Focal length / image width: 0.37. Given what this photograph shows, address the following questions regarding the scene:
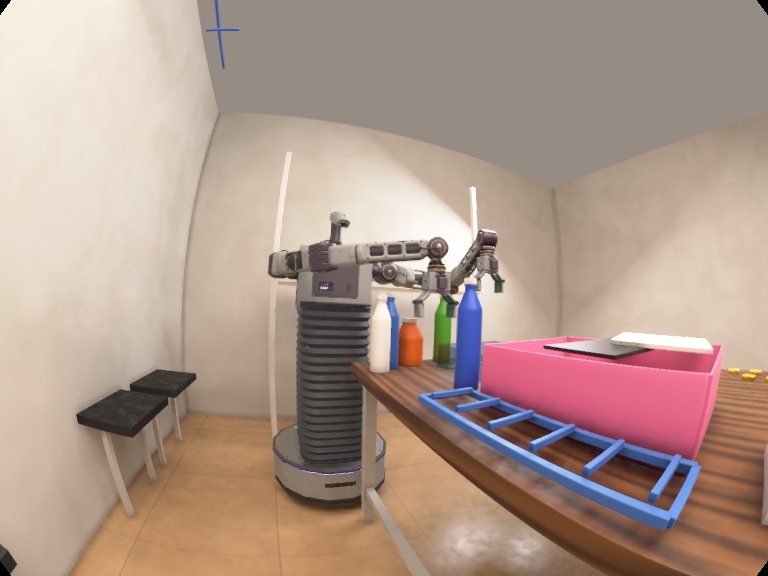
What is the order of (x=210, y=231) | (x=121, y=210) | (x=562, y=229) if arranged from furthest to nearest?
(x=562, y=229) → (x=210, y=231) → (x=121, y=210)

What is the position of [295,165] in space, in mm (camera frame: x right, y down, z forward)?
(-774, -1071, 2244)

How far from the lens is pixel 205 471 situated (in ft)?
3.671

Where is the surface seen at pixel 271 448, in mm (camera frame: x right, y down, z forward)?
(-738, 1053, 1557)

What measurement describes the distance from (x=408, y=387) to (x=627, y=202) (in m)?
3.349

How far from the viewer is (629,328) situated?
2270 mm

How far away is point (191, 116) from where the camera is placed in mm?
1450

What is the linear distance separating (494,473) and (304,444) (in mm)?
1046

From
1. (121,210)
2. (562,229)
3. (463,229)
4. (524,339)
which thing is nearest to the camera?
(121,210)

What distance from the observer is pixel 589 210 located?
2820mm

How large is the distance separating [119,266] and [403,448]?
2.003 meters

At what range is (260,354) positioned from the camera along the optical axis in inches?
81.74

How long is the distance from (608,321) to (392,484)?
2.924m

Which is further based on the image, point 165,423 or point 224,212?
point 224,212

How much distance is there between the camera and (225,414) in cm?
193.1

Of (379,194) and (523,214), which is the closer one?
(379,194)

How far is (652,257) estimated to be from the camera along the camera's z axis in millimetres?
2023

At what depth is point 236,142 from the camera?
2063 millimetres

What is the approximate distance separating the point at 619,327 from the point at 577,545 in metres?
3.324

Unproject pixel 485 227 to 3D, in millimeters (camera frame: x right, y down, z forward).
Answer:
(1096, -654, 2889)

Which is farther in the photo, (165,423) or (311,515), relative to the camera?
(165,423)

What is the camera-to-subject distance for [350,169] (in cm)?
241.2

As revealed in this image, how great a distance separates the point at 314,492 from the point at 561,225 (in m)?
3.948
